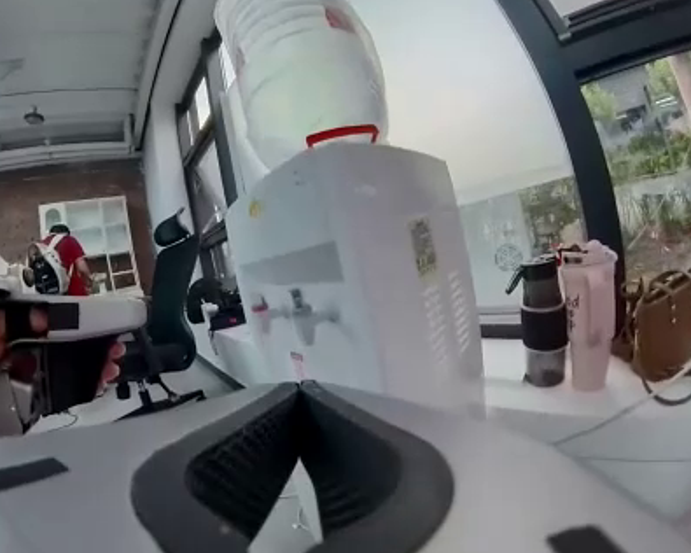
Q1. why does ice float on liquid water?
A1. Ice is less dense than liquid water because its molecules spread out as it freezes.

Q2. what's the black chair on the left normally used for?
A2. Sitting at a desk

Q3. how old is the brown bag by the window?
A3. Can't tell the bag's age from a photo.

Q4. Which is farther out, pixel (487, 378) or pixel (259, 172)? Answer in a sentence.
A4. Measured from the camera, the farther of pixel (487, 378) and pixel (259, 172) is pixel (259, 172).

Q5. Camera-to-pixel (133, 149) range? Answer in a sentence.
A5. The distance from the camera to pixel (133, 149) is 2.38 m.

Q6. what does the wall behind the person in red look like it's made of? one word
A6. Brick

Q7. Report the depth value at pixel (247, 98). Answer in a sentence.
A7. Pixel (247, 98) lies at roughly 0.36 m from the camera.

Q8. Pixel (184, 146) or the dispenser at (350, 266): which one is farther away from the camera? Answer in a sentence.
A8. Measured from the camera, the farther of pixel (184, 146) and the dispenser at (350, 266) is pixel (184, 146).

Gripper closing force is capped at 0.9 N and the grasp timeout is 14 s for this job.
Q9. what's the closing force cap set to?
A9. The closing force is capped at 0.9 N.

